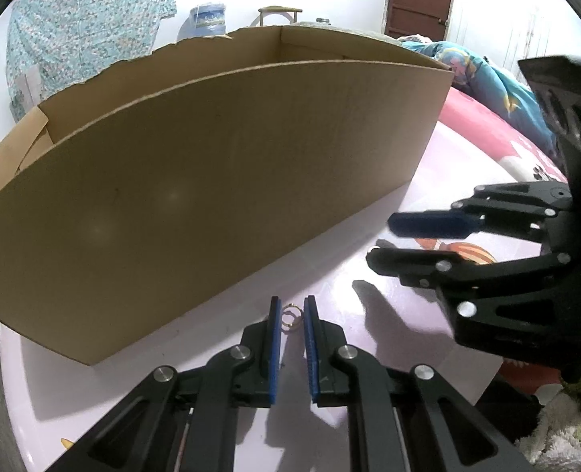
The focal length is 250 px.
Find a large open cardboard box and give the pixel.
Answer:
(208,169)

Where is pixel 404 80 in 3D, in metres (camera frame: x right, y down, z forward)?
(0.055, -0.076, 0.094)

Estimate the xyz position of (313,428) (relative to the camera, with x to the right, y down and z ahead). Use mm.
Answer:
(11, 92, 92)

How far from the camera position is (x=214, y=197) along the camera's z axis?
0.264 feet

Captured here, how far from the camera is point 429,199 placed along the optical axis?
0.195 metres

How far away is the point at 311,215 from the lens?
0.136m

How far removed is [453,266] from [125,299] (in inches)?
5.59

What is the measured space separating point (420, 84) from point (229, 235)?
5.06 inches

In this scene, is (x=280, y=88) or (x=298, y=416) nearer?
(x=280, y=88)

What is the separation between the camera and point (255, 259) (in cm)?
13.2

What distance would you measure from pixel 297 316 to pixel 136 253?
8.7cm

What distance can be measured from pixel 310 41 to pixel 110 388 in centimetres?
34.6

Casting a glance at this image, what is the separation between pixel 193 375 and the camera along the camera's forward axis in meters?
0.066

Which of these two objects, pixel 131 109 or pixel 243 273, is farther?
pixel 243 273

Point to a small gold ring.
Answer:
(289,317)

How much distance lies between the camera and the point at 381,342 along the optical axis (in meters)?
0.121

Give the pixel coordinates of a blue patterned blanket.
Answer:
(485,80)

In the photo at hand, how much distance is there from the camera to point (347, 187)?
0.138 metres

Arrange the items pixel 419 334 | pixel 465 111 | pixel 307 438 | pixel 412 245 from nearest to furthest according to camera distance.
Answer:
pixel 307 438
pixel 419 334
pixel 412 245
pixel 465 111

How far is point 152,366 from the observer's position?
0.105 metres
